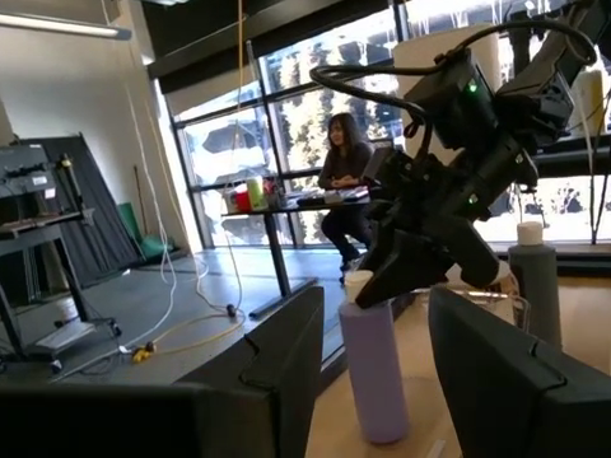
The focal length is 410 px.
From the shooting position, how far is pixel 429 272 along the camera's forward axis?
0.353m

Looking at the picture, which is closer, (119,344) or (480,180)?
(480,180)

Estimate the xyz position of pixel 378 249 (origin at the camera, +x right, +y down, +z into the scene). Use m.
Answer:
(0.070, 0.020, 0.391)

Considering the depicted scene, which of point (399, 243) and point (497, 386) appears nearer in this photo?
point (497, 386)

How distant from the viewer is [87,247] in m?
4.593

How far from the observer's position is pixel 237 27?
13.315ft

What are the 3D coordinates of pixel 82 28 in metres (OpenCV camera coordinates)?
(-1.856, -1.673, 3.580)

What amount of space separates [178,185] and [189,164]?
0.275 m

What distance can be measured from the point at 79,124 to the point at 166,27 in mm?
1402

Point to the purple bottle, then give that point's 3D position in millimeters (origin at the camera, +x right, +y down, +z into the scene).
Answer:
[374, 369], at (64, 130, 374)

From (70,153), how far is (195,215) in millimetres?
1445

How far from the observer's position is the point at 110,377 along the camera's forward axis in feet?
8.510

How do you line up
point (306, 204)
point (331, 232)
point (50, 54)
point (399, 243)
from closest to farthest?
1. point (399, 243)
2. point (306, 204)
3. point (331, 232)
4. point (50, 54)

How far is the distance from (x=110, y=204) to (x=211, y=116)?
1520 mm

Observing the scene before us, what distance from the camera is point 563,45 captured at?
0.410 metres

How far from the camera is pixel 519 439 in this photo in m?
0.060

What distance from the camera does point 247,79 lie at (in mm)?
4274

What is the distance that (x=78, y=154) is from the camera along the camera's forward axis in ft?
15.194
